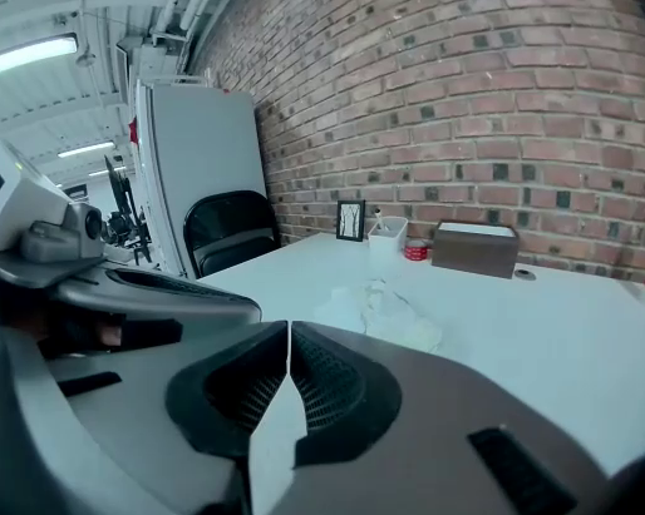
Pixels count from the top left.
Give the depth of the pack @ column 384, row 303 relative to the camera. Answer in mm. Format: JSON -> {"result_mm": 252}
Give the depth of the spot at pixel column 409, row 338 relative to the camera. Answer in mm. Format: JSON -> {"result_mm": 215}
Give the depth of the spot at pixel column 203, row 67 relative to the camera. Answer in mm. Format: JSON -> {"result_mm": 989}
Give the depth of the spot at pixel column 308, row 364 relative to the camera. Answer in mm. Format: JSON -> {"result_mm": 90}
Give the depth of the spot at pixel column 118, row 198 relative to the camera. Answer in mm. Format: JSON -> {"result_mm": 1559}
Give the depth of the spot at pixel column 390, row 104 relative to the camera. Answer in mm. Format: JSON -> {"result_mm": 462}
